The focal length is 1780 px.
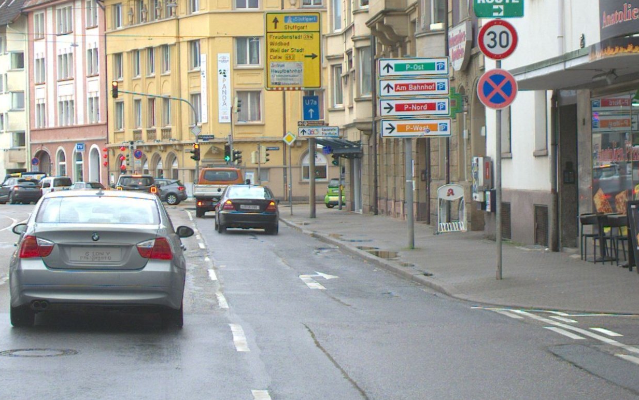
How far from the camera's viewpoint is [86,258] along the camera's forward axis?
16.6 metres

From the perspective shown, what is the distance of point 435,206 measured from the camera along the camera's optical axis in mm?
54356

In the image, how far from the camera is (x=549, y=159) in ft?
119

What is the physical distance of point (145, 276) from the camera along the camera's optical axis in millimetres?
16579

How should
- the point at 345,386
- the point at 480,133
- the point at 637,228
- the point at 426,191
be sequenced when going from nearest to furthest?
the point at 345,386
the point at 637,228
the point at 480,133
the point at 426,191

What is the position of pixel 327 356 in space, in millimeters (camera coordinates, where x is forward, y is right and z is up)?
(15108, 72, -1322)

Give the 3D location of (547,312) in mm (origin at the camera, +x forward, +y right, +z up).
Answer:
(21182, 2701, -1327)

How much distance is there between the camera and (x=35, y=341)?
637 inches

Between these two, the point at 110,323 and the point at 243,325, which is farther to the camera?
the point at 243,325

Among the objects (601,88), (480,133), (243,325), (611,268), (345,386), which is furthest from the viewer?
(480,133)

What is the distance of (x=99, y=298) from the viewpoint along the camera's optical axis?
16.6m

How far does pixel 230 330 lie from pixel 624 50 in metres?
11.1

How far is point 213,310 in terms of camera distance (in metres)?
20.4

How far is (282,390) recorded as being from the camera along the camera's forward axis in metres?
12.6

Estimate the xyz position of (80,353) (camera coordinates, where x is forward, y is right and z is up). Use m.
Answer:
(15.22, -2.06, -1.31)

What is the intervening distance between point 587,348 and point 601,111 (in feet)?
50.8

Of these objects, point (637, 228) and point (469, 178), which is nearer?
point (637, 228)

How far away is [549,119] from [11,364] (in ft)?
76.7

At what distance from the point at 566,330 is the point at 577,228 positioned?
15540 millimetres

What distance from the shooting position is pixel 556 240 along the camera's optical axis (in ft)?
118

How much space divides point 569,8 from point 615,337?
17.2 meters

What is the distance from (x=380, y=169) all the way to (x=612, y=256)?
40651 mm

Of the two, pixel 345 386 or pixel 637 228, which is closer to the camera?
pixel 345 386
